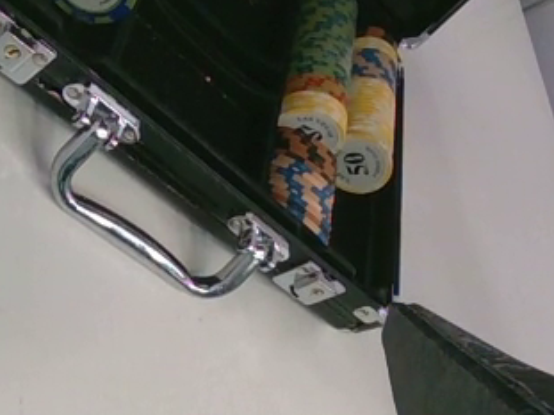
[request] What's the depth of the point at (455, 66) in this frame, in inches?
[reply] 28.0 inches
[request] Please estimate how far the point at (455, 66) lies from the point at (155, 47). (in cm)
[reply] 40.6 centimeters
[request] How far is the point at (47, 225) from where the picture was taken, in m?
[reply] 0.296 meters
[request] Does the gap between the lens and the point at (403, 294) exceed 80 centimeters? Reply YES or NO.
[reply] NO
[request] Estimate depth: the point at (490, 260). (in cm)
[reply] 62.9 centimeters
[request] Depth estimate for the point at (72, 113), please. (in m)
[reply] 0.301 meters
